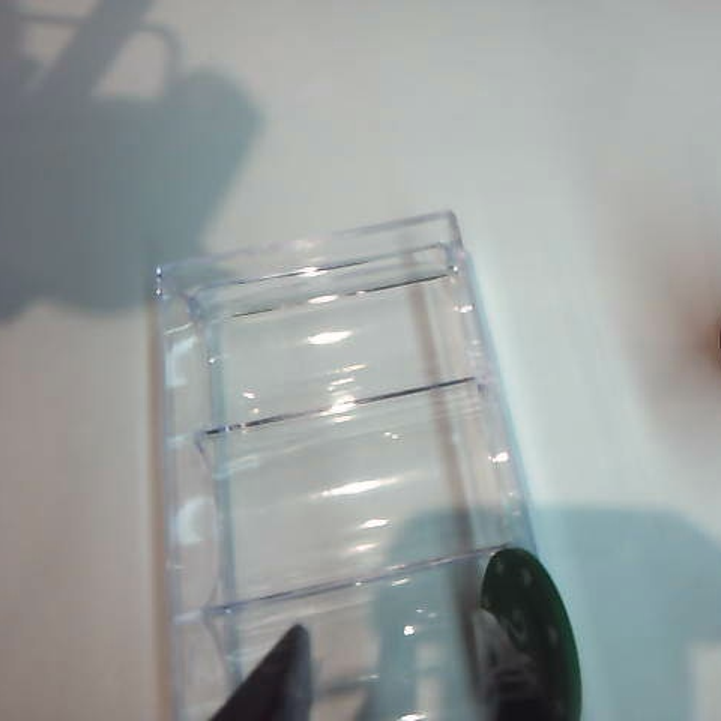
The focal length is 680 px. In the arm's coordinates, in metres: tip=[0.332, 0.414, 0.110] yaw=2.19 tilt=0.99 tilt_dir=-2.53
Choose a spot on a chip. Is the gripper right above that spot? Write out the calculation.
Chip: pixel (530, 630)
Where the gripper would land: (421, 644)
Error right in the image: about 0.022 m
Error up in the image: about 0.002 m
Image right, in the arm's axes = (cos(yaw), sin(yaw)) = (cos(2.19), sin(2.19)) = (-0.580, 0.814)
Image up, in the arm's axes = (-sin(yaw), cos(yaw)) = (-0.814, -0.580)
Move = error right * image right + error up * image up = 0.022 * (-0.580, 0.814) + 0.002 * (-0.814, -0.580) = (-0.014, 0.017) m
New position = tip + move = (0.332, 0.414) + (-0.014, 0.017) = (0.318, 0.431) m
Distance to move = sqrt((-0.014)^2 + 0.017^2) = 0.022 m
Lined up (within 0.02 m)? 0.022 >= 0.02, so no
